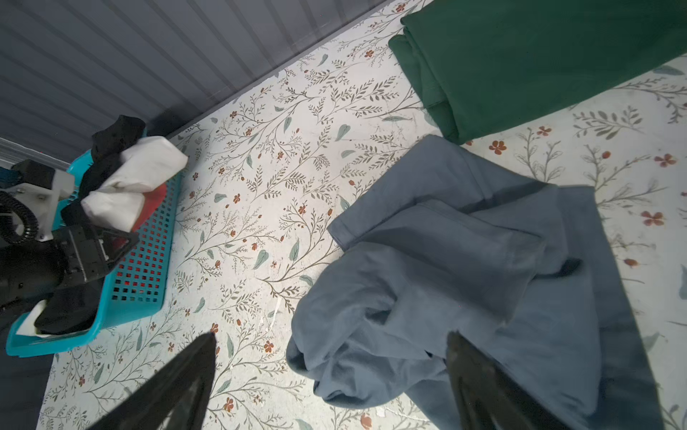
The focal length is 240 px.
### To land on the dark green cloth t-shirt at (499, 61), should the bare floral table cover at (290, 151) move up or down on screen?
up

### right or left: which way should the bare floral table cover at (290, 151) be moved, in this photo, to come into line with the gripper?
right

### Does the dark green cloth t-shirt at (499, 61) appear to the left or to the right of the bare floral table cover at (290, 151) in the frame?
right

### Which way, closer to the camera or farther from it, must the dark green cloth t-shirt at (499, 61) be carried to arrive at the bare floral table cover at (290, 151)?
farther

